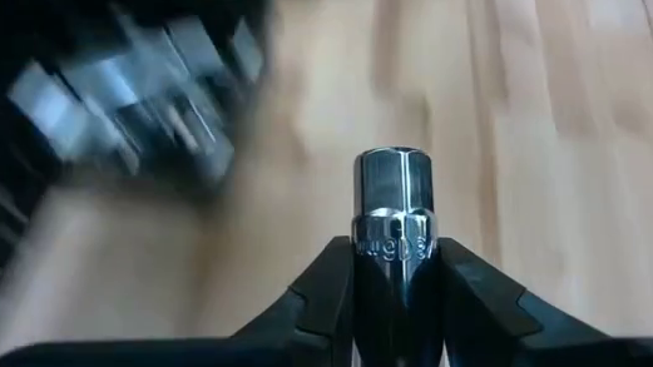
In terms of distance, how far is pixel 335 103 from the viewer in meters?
0.283

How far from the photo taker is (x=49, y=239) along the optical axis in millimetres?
245

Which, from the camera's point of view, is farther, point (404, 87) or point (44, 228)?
point (404, 87)

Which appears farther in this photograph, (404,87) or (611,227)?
(404,87)

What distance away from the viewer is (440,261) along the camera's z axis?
0.302 feet

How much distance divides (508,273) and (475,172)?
0.219 ft

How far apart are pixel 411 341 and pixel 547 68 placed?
28.0 cm

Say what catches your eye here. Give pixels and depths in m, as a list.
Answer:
- silver socket (394, 193): 0.093 m

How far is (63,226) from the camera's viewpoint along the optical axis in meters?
0.249

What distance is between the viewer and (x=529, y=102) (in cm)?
27.7

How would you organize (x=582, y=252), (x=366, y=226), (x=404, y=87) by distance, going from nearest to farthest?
(x=366, y=226) < (x=582, y=252) < (x=404, y=87)

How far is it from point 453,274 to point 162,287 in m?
0.190

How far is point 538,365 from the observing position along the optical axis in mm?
52

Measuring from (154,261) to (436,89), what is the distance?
214 millimetres

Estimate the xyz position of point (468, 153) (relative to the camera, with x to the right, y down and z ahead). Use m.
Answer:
(0.093, -0.020, 0.260)

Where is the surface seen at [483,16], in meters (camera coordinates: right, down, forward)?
(0.127, -0.135, 0.317)

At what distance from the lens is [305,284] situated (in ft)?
0.255

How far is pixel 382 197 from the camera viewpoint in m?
0.094
